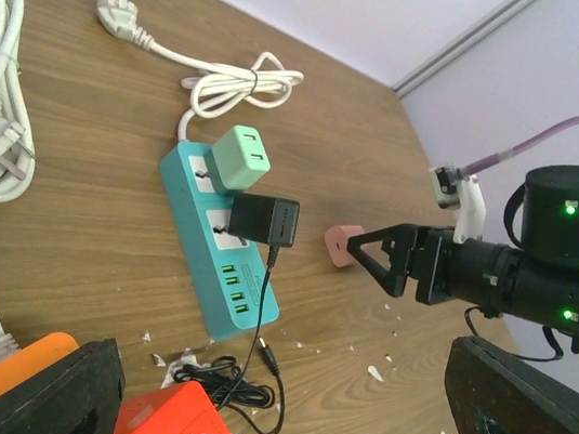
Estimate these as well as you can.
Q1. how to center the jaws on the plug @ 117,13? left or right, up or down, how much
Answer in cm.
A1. left: 14.6 cm, then up: 7.0 cm

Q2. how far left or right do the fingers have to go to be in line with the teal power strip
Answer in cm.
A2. left: 4.2 cm

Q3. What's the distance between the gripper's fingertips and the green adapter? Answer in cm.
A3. about 24.3 cm

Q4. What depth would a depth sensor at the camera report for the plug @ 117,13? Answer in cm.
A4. about 37.5 cm

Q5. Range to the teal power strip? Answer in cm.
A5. about 31.9 cm

